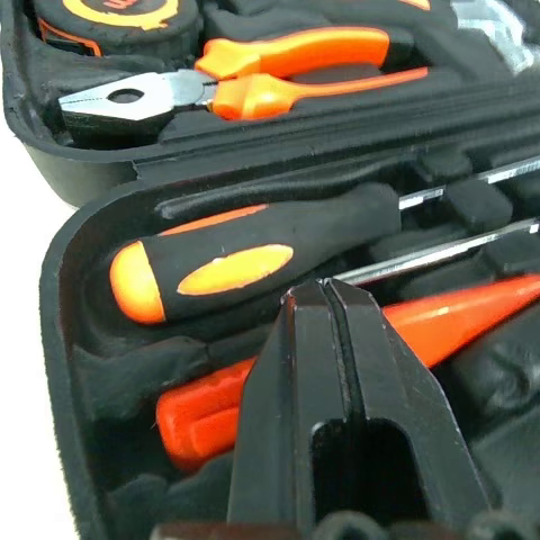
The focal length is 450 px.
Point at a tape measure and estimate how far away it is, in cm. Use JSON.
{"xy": [161, 28], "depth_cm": 15.9}
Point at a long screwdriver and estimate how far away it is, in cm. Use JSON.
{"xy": [216, 261], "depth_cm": 11.7}
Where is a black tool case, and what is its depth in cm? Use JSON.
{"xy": [514, 441], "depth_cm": 11.2}
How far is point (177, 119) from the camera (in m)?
0.14
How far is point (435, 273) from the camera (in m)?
0.13
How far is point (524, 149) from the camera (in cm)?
17.4
